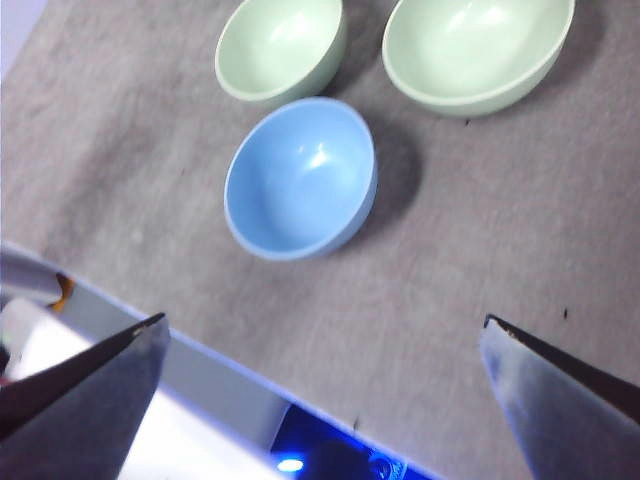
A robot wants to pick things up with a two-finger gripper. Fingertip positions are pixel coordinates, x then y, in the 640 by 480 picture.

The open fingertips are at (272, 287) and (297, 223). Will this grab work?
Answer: Yes

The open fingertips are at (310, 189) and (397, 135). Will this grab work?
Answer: Yes

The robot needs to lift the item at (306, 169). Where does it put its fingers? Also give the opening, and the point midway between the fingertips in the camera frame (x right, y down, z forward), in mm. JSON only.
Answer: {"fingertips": [[251, 260], [308, 195]], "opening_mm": 75, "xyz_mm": [-42, -9, 391]}

